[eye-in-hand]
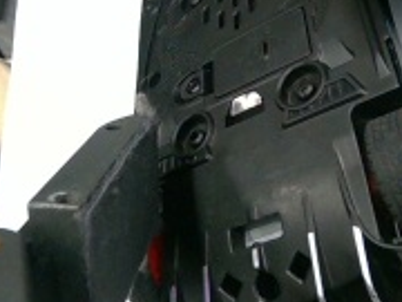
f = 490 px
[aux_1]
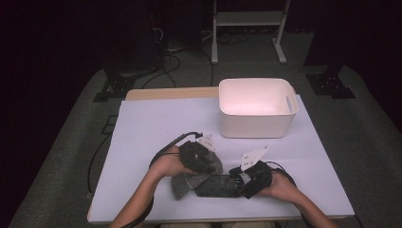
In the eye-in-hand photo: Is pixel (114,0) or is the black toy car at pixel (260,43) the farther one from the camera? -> pixel (114,0)
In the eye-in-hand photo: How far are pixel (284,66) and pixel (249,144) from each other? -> 16 mm
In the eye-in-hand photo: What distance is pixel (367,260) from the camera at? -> 70 mm
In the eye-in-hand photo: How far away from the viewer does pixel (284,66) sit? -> 90 mm
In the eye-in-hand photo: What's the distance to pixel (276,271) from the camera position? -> 79 mm
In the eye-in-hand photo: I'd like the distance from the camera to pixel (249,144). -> 89 mm
